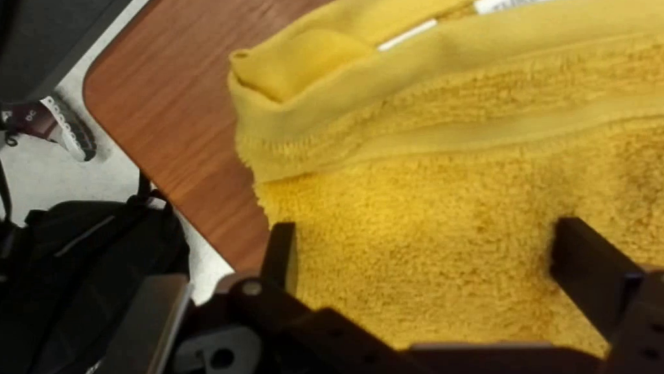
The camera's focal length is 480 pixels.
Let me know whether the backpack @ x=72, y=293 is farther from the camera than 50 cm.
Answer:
Yes.
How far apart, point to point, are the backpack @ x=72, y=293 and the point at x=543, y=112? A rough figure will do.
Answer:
85 cm.
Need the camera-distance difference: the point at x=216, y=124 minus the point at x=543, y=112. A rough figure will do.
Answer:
4 cm.
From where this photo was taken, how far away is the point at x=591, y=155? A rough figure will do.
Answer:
15 cm.
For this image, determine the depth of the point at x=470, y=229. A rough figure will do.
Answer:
16 cm.
